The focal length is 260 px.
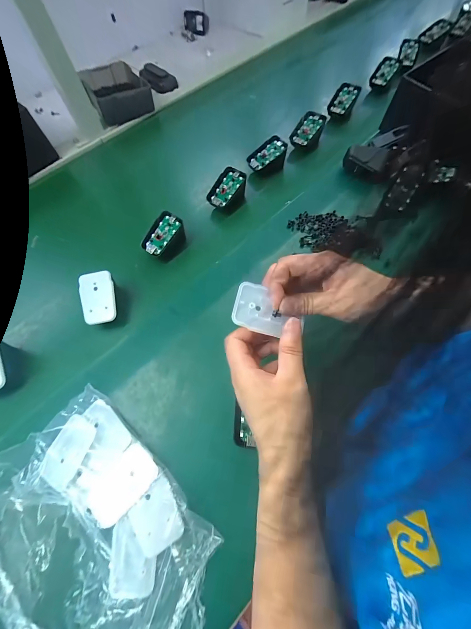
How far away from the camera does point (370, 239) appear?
405 millimetres

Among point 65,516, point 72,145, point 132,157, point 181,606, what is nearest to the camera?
point 181,606

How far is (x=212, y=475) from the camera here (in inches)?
11.17

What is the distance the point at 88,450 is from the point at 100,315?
160mm

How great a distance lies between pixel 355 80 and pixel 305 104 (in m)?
0.27

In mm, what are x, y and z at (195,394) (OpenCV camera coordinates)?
(-51, 102, 334)

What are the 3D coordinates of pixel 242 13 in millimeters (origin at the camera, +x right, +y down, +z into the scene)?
(18, -779, 676)

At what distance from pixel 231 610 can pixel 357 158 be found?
1.964 feet

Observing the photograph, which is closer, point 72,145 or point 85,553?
point 85,553

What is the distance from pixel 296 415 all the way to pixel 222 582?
0.660ft

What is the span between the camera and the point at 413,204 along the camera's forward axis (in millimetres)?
411

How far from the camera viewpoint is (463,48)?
477mm

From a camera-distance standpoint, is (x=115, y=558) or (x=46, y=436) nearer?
(x=115, y=558)

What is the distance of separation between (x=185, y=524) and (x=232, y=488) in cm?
5.6

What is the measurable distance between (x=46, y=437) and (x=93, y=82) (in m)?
0.73

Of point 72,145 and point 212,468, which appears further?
point 72,145

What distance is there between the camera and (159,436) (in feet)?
0.98

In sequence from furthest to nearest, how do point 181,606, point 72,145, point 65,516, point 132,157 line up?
point 132,157 > point 72,145 > point 65,516 > point 181,606

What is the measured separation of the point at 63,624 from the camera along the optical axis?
8.95 inches

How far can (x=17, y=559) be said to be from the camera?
252 millimetres

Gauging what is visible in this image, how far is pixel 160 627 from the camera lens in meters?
0.23

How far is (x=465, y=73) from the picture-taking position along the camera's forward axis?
0.51 meters

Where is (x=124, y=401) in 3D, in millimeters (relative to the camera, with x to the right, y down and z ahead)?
(-134, 105, 314)
